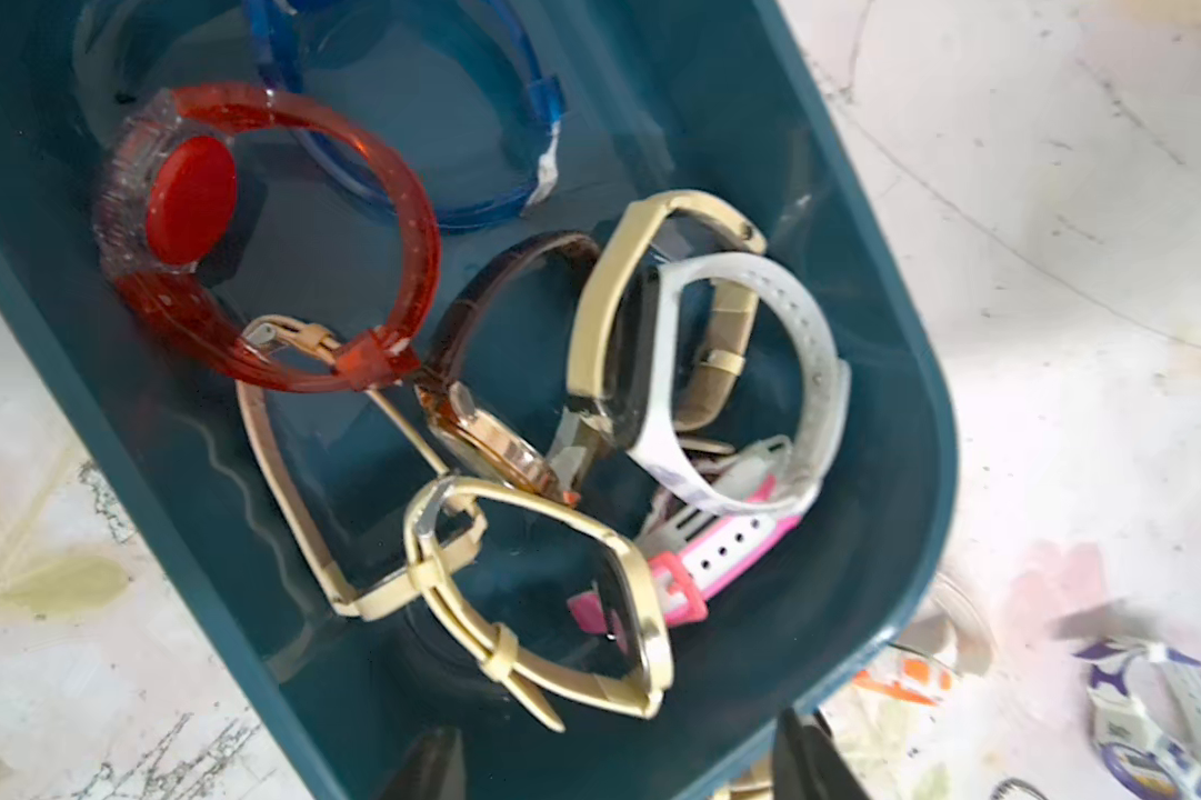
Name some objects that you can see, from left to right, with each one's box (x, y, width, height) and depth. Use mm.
- red watch: [94, 83, 346, 309]; 164 mm
- beige watch: [236, 317, 251, 303]; 187 mm
- brown watch: [413, 230, 196, 276]; 180 mm
- beige watch: [567, 190, 198, 256]; 217 mm
- pink watch: [568, 436, 233, 200]; 197 mm
- white watch: [627, 252, 224, 265]; 177 mm

